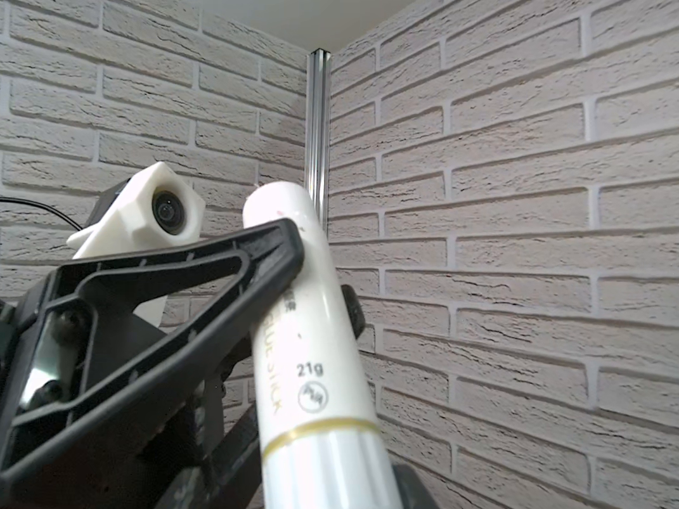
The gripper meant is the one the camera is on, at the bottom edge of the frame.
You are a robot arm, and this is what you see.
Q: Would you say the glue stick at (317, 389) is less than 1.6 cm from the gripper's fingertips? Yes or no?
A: no
